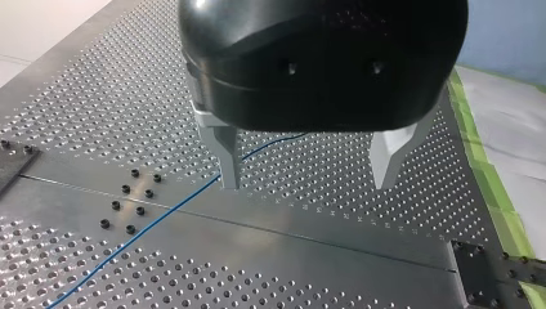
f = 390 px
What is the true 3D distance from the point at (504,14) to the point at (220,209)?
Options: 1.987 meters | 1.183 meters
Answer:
1.183 meters
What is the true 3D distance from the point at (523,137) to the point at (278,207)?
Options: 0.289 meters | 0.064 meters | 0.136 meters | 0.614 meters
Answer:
0.614 meters
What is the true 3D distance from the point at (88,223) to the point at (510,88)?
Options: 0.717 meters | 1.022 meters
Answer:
1.022 meters
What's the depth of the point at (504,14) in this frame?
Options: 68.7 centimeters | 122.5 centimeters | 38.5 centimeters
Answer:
122.5 centimeters
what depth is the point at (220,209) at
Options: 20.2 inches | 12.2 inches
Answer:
20.2 inches
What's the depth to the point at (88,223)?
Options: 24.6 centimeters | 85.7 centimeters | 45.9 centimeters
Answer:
45.9 centimeters
